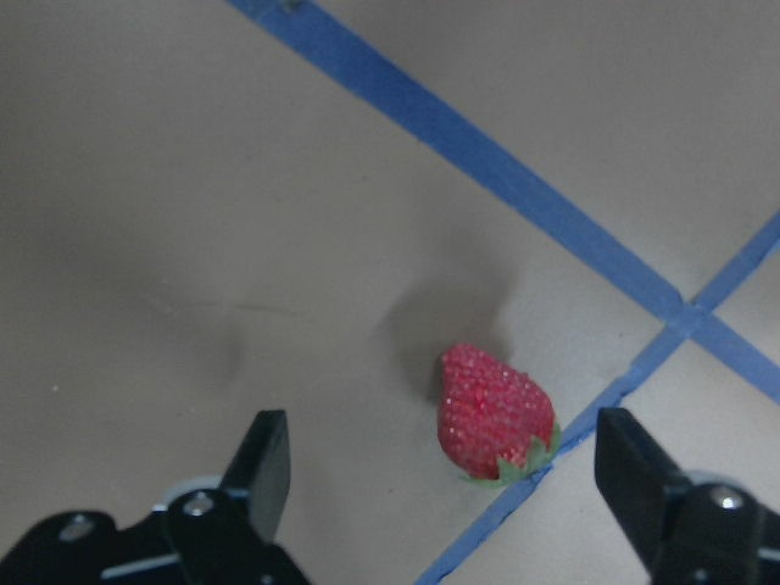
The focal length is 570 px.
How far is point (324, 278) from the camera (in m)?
0.143
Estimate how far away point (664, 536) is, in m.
0.105
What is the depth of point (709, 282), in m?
0.166
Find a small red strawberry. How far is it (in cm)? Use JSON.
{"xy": [500, 433], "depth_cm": 14.3}
